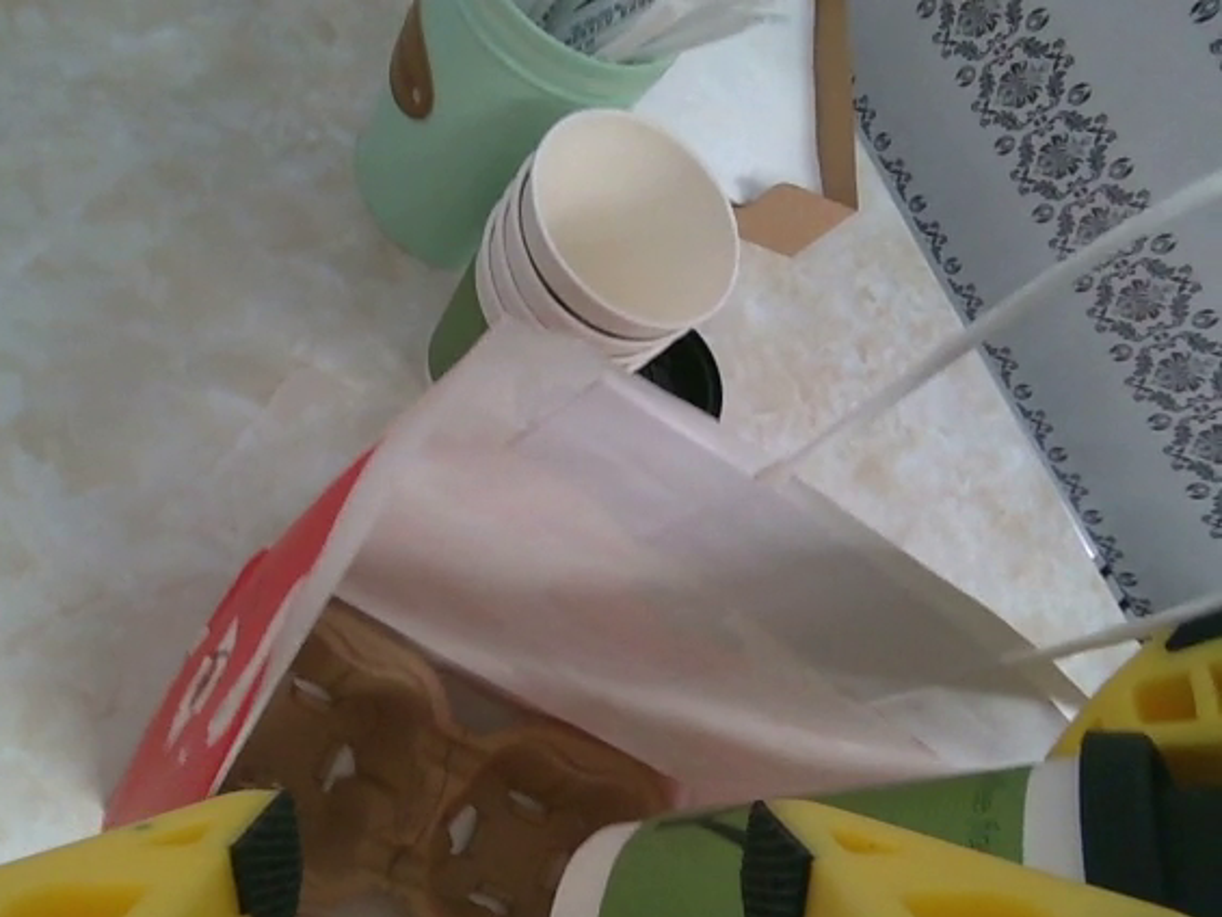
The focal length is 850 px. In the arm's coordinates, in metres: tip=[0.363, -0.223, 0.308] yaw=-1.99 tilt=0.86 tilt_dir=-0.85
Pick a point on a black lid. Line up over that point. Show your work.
Black lid: at (1151, 833)
Going straight down, the gripper lands at: (205, 803)
Gap right in the picture ~ 0.102 m
Gap up in the picture ~ -0.001 m
Picture right, in the arm's axes = (cos(yaw), sin(yaw)) = (cos(-1.99), sin(-1.99)) = (-0.407, -0.913)
Picture up, in the arm's axes = (-sin(yaw), cos(yaw)) = (0.913, -0.407)
Move = gap right * picture right + gap up * picture up = 0.102 * (-0.407, -0.913) + (-0.001) * (0.913, -0.407) = (-0.042, -0.093) m
Target = tip + move = (0.363, -0.223) + (-0.042, -0.093) = (0.321, -0.316) m
Distance to move = sqrt((-0.042)**2 + (-0.093)**2) = 0.102 m
Lined up already (within 0.02 m)? 0.102 >= 0.02, so no
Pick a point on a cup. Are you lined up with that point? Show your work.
Cup: at (483, 81)
Going straight down, the gripper lands at: (205, 803)
Gap right in the picture ~ 0.059 m
Gap up in the picture ~ 0.275 m
Picture right, in the arm's axes = (cos(yaw), sin(yaw)) = (cos(-1.99), sin(-1.99)) = (-0.407, -0.913)
Picture up, in the arm's axes = (-sin(yaw), cos(yaw)) = (0.913, -0.407)
Move = gap right * picture right + gap up * picture up = 0.059 * (-0.407, -0.913) + 0.275 * (0.913, -0.407) = (0.227, -0.166) m
Target = tip + move = (0.363, -0.223) + (0.227, -0.166) = (0.590, -0.389) m
Distance to move = sqrt(0.227**2 + (-0.166)**2) = 0.281 m
Lined up (within 0.02 m)? 0.281 >= 0.02, so no
